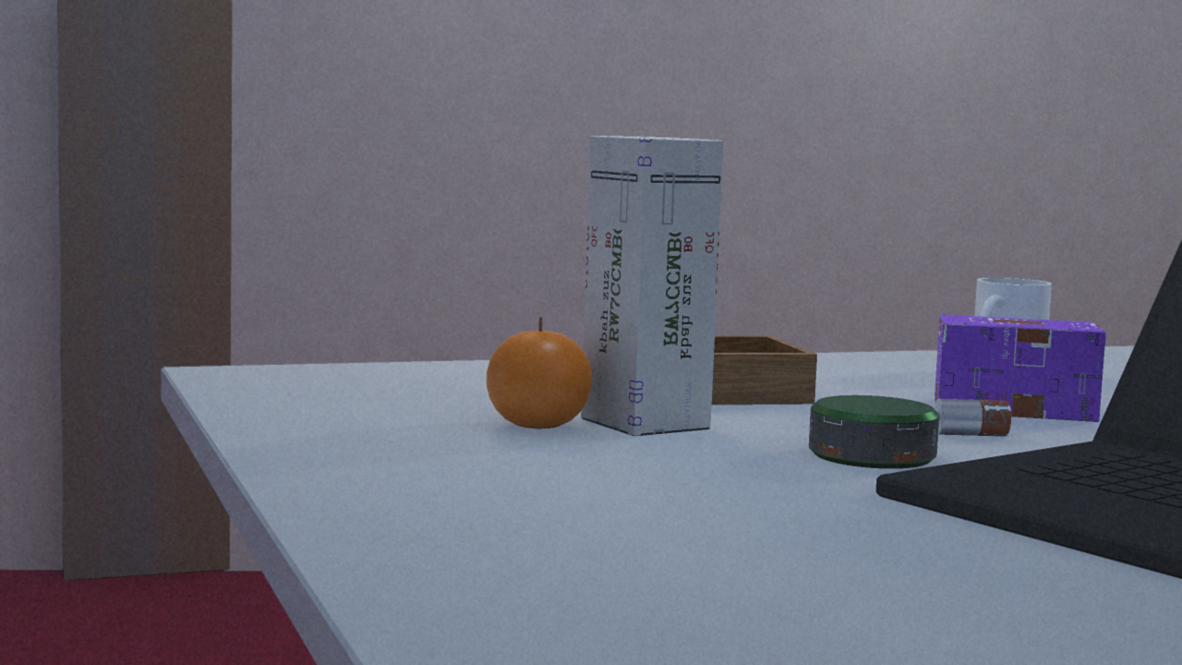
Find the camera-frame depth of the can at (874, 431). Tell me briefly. Maybe 1.03 metres.
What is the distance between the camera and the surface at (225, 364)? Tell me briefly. 3.59 metres or so.
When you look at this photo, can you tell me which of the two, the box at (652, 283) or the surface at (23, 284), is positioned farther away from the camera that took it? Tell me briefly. The surface at (23, 284) is further.
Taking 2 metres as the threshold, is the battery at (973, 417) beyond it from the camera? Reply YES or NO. NO.
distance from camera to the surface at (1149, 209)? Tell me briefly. It's roughly 3.77 metres from the lens.
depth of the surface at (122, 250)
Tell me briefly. 3.48 metres or so.
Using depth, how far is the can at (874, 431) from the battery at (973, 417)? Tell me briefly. Roughly 0.15 metres in a straight line.
